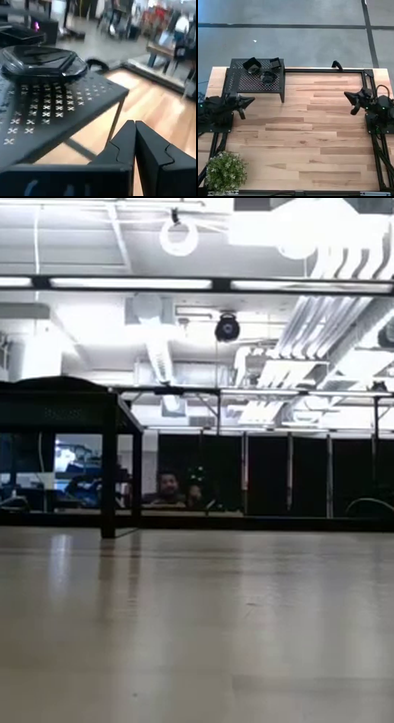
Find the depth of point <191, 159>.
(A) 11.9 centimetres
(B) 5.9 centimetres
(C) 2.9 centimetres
(B)
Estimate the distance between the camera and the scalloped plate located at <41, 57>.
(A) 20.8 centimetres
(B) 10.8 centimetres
(A)
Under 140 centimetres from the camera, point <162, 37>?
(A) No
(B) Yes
(A)
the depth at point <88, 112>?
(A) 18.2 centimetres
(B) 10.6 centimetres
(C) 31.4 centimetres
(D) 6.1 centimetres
(A)
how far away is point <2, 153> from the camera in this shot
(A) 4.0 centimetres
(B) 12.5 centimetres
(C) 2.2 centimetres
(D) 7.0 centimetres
(B)
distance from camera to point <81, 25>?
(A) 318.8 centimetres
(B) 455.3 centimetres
(B)
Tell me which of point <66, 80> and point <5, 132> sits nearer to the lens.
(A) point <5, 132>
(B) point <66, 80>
(A)
